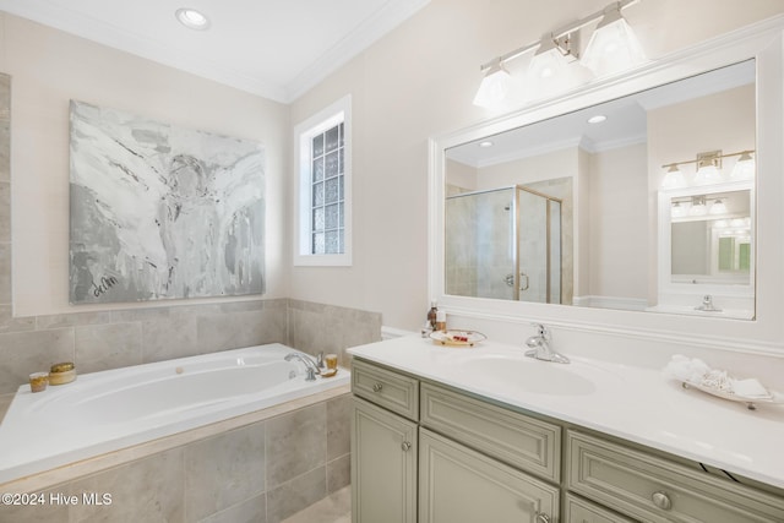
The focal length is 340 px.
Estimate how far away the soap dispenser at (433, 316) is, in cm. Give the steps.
Edges: (434, 301), (433, 330)
True span ≈ 14.7 cm
Span in the image = √((434 − 433)² + (330 − 301)²) = 29 px
Depth = focal length × true span / span in the image = 340 × 14.7 / 29 = 172.3 cm
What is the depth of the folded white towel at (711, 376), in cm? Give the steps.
Edges: (668, 362), (771, 398)
True span ≈ 29.3 cm
Span in the image = √((771 − 668)² + (398 − 362)²) = 109 px
Depth = focal length × true span / span in the image = 340 × 29.3 / 109 = 91.4 cm
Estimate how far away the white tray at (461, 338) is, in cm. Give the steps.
Edges: (429, 336), (486, 339)
True span ≈ 25.6 cm
Span in the image = √((486 − 429)² + (339 − 336)²) = 57 px
Depth = focal length × true span / span in the image = 340 × 25.6 / 57 = 152.7 cm
